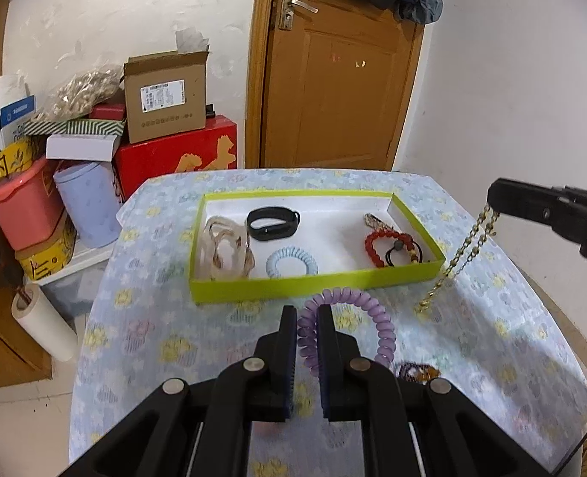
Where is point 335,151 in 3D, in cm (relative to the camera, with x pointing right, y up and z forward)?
(20.1, 42.2, 121.0)

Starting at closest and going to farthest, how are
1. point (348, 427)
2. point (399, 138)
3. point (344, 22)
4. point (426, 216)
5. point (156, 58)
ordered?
point (348, 427) < point (426, 216) < point (156, 58) < point (344, 22) < point (399, 138)

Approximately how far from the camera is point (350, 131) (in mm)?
1175

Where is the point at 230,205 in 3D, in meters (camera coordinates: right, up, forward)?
(-0.085, 0.045, 0.343)

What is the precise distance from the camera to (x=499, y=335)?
0.22 m

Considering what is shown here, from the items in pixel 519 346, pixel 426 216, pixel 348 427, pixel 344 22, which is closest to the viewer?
pixel 348 427

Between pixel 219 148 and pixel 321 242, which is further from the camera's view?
pixel 219 148

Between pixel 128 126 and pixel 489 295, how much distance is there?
89.2cm

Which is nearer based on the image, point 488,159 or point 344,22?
point 344,22

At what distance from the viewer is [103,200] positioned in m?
0.58

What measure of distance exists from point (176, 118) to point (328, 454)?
2.690ft

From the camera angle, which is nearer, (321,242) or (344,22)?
(321,242)

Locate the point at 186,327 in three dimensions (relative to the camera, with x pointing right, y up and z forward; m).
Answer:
(-0.098, -0.081, 0.216)

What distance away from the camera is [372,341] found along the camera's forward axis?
0.722 ft

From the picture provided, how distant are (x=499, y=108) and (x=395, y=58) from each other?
1.842ft

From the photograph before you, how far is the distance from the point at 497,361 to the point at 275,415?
270mm

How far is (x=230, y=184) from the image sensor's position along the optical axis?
1.376 feet

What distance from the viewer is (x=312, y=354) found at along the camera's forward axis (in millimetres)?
114

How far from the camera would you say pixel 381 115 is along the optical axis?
3.947 ft

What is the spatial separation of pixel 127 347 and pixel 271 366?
19.1 centimetres

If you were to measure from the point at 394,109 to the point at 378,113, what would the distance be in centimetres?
13.2

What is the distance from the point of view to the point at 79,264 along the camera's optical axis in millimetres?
581

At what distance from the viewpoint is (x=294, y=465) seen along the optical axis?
0.13 meters
